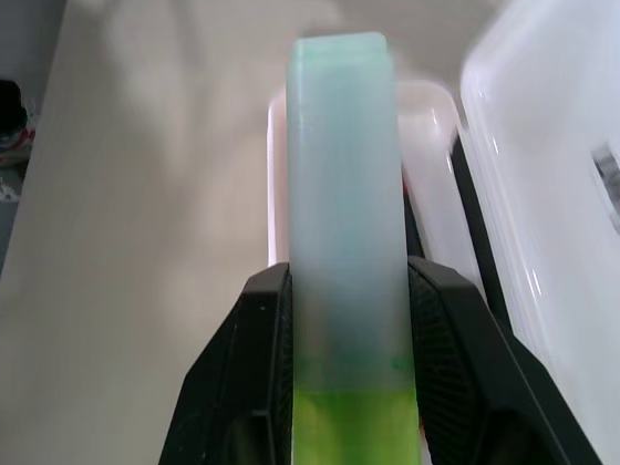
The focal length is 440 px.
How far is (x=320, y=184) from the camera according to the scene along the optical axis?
0.094 m

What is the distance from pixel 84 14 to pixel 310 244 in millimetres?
275

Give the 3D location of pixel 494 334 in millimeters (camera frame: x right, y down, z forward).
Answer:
(28, 15, 65)

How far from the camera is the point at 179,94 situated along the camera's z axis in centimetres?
25.0

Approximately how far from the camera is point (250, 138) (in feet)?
0.767

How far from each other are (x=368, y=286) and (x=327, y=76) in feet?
0.160

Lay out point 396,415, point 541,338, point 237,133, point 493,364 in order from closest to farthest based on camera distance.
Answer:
point 493,364 < point 396,415 < point 541,338 < point 237,133

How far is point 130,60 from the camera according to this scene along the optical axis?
0.860 ft

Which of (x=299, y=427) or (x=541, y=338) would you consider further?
(x=541, y=338)

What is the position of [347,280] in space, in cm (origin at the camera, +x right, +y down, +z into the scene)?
(0.7, 1.0, 8.8)

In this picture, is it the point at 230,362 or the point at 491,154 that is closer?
the point at 230,362

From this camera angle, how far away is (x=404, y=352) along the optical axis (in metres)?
0.085

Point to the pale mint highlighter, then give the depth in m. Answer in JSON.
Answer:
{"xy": [343, 228], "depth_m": 0.091}

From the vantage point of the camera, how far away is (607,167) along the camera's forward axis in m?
0.161

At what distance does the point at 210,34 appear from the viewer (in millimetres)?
271

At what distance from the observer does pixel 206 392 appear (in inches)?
2.43

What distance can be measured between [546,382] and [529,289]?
0.136 metres

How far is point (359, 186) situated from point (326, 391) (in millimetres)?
42
